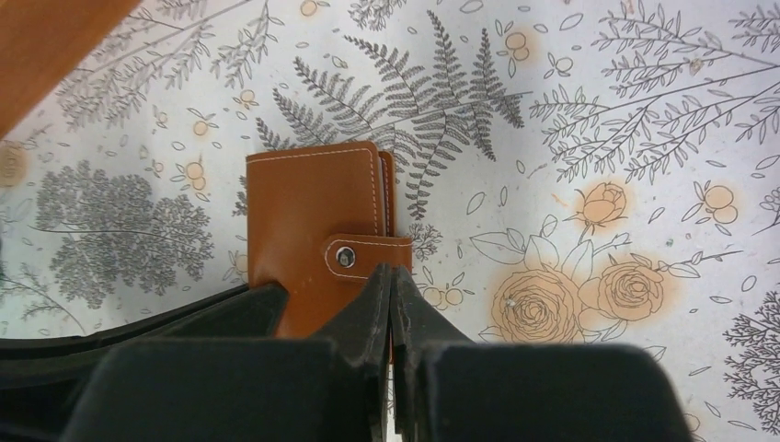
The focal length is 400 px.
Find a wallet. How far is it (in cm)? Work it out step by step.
Location: (320, 189)
Endpoints: (247, 248), (394, 232)
Span in pixels = √((394 − 247)² + (248 − 232)²) = 148 px
Actual span ≈ 7.5 cm
Distance from the camera = focal length × actual span / span in pixels = 400 × 7.5 / 148 = 20.3 cm
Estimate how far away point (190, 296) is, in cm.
22.7
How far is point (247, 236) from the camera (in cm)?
20.0
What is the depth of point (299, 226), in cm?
19.2
